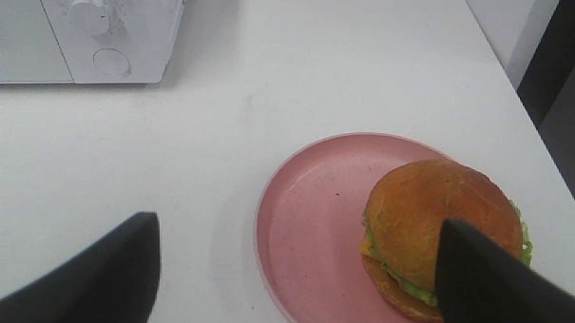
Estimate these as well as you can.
The remaining forward travel before the fingers are even with the burger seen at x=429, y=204 is sixteen centimetres.
In this image, the burger sits on the gripper's right.
Along the camera's viewing axis, the round pink plate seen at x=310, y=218 is forty-one centimetres out.
Relative to the gripper, the round pink plate is on the right.
